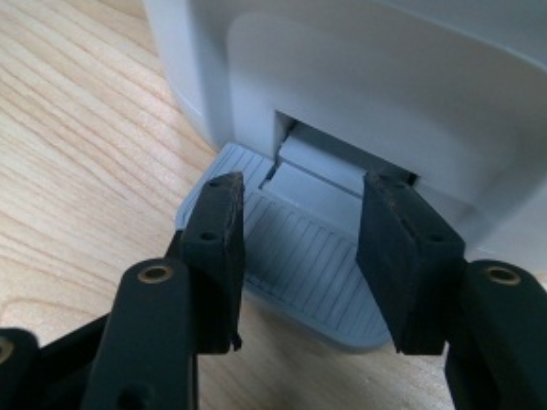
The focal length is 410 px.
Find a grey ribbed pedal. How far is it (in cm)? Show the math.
Location: (304, 276)
Opposite edges: (260, 296), (325, 221)
Apparent span = sqrt((325 - 260)^2 + (296 - 221)^2) = 99 px
Actual span ≈ 2.7 cm
Distance from the camera = focal length * actual span / apparent span = 410 * 2.7 / 99 = 11.2 cm
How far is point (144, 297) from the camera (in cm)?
6.4
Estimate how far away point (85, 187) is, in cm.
13.3
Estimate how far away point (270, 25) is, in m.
0.08
